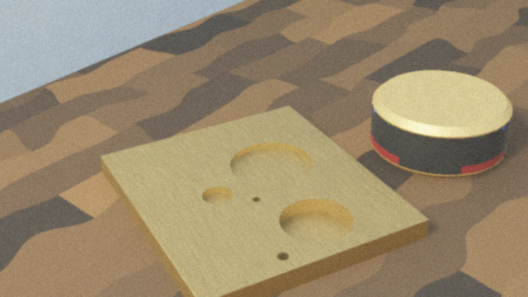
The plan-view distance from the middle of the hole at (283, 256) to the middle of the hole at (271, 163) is 9cm.
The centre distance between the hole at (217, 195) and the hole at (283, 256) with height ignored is 6cm.
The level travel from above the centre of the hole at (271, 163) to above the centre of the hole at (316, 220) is 6cm.
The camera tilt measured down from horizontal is 31°.
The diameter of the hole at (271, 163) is 5cm.
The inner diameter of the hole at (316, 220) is 4cm.
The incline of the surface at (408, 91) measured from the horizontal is 0°.
